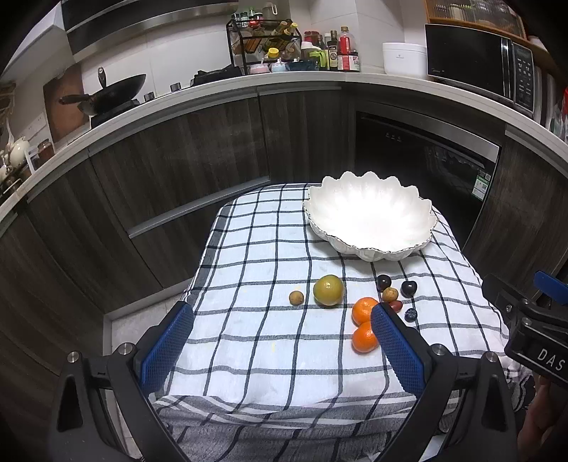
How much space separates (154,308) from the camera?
0.905 metres

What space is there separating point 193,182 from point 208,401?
654mm

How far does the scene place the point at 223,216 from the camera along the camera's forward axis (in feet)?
1.772

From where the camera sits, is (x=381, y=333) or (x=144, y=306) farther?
(x=144, y=306)

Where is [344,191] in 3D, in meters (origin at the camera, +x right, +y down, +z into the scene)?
(0.155, -0.128, 0.519)

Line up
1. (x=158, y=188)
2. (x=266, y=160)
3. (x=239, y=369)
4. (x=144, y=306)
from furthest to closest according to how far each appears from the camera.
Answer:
1. (x=144, y=306)
2. (x=266, y=160)
3. (x=158, y=188)
4. (x=239, y=369)

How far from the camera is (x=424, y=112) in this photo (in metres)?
0.483

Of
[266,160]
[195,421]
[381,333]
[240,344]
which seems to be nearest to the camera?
[381,333]

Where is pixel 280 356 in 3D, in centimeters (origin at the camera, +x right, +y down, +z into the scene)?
(-0.1, 15.9, 27.5)

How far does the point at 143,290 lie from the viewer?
817 mm

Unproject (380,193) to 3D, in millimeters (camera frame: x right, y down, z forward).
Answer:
(249, -124, 501)

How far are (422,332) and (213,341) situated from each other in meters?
0.322

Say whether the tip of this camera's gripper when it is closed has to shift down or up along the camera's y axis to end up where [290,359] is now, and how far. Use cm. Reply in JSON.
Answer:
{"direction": "down", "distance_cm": 12.6}

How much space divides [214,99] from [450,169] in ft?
2.488

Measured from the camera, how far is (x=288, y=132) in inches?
28.77

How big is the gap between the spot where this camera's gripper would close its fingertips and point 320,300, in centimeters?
20.3

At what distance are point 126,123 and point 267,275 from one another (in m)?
0.588

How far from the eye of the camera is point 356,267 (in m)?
0.386

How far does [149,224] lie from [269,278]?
560 millimetres

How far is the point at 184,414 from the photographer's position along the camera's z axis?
0.633 ft

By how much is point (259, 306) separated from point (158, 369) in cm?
28.3

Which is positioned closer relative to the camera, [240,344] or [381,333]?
[381,333]

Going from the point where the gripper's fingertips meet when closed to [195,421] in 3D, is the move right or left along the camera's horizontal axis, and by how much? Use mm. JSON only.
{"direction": "left", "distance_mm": 107}

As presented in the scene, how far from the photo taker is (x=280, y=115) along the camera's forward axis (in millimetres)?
676

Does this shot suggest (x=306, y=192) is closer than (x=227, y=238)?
No

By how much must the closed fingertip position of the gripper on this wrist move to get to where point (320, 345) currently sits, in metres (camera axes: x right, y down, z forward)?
(0.055, 0.112, 0.152)

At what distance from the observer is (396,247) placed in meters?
0.394
